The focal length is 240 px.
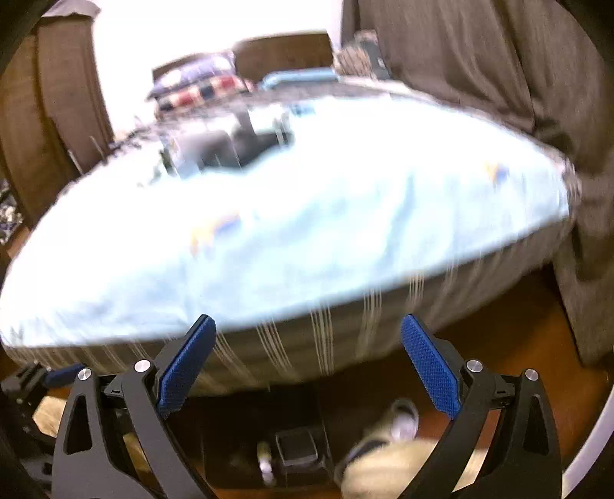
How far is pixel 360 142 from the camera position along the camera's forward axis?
22.9 cm

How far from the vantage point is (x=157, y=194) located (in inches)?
8.96

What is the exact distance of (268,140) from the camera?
0.237 m

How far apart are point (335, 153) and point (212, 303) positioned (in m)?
0.169

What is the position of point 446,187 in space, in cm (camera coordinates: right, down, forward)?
(12.1, -5.7, 17.3)

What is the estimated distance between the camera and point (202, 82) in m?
1.138

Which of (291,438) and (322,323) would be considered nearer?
(322,323)

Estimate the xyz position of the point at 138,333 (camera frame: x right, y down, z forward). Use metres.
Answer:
(-0.133, 0.064, 0.145)

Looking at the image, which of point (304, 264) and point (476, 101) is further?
point (476, 101)

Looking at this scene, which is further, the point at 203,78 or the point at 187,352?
the point at 203,78

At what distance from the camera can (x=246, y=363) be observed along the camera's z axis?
0.588 feet

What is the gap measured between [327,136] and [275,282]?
190 millimetres

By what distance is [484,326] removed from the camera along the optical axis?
0.537 metres

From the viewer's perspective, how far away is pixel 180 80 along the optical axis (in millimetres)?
1093

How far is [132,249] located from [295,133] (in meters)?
0.240

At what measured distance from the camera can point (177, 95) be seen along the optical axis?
112.2 cm

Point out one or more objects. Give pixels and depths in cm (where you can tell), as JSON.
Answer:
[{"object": "bed", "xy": [307, 230], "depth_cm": 16.0}, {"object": "bin", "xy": [238, 422], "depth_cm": 40.7}, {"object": "brown curtain", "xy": [499, 77]}, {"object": "box", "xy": [297, 447], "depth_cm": 36.3}, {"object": "shoe", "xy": [401, 420], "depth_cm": 37.1}]

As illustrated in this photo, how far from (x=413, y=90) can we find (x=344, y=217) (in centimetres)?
126.5
